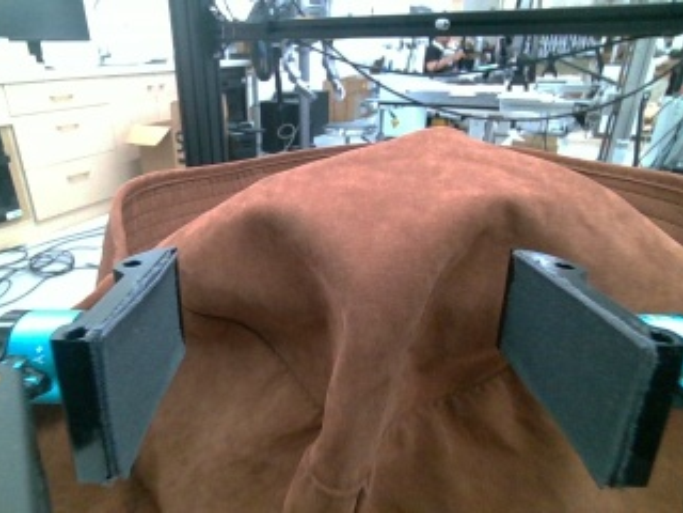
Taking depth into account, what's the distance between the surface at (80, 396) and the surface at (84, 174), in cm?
291 centimeters

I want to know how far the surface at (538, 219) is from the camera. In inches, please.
5 inches

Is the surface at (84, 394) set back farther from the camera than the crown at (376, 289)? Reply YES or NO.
NO

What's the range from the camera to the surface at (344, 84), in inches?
147 inches

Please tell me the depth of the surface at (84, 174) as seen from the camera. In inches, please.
100 inches

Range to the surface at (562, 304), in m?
0.09 meters

